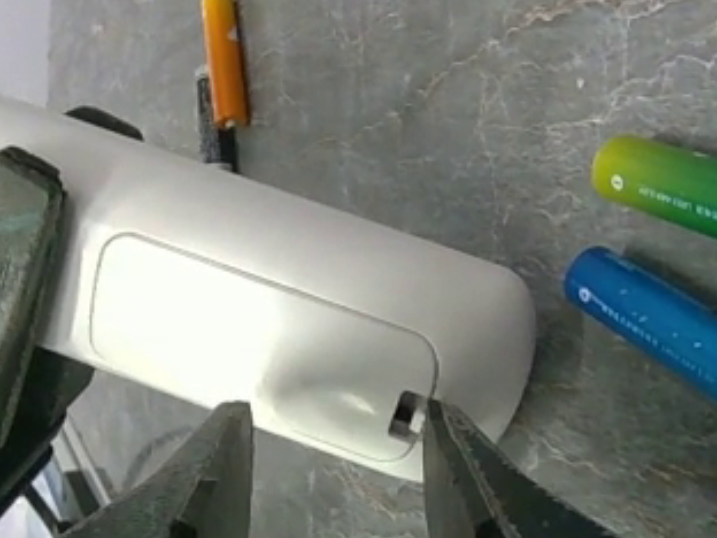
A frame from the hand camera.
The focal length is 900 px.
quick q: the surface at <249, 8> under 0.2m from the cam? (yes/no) No.
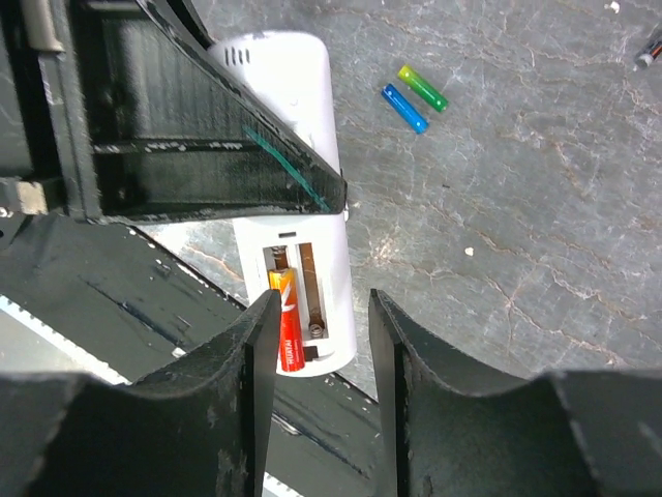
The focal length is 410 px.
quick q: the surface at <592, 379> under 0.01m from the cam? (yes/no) No.
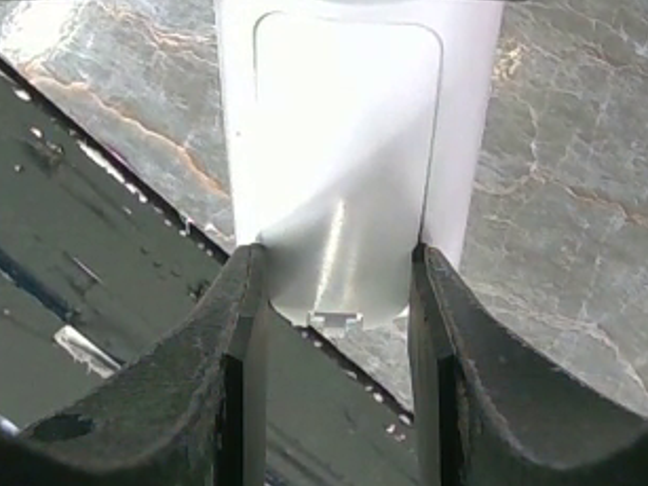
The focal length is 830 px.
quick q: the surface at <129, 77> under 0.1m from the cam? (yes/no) No.
